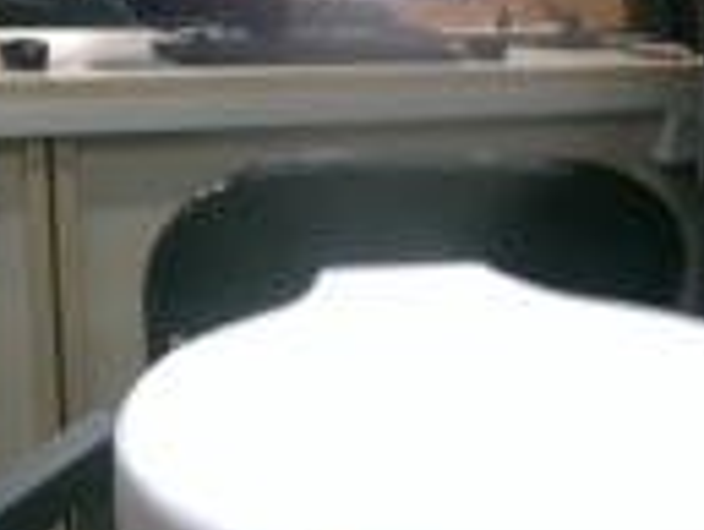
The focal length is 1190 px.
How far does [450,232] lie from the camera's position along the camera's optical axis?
952 mm

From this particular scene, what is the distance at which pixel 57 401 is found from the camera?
1537mm

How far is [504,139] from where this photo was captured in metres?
1.734

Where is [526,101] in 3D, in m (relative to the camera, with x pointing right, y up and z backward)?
(0.254, 0.236, -1.727)

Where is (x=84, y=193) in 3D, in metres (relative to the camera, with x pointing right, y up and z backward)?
(-0.332, 0.087, -1.493)

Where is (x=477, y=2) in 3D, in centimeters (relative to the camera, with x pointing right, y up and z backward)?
(22.6, 46.8, -214.8)

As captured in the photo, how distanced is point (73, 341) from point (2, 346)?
89 millimetres

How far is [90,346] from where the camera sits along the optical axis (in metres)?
1.541

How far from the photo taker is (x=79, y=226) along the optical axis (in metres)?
1.496

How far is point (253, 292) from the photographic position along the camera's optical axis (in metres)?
0.913

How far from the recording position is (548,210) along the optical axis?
0.975 metres

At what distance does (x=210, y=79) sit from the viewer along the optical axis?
4.986 feet

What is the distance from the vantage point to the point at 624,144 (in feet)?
5.972
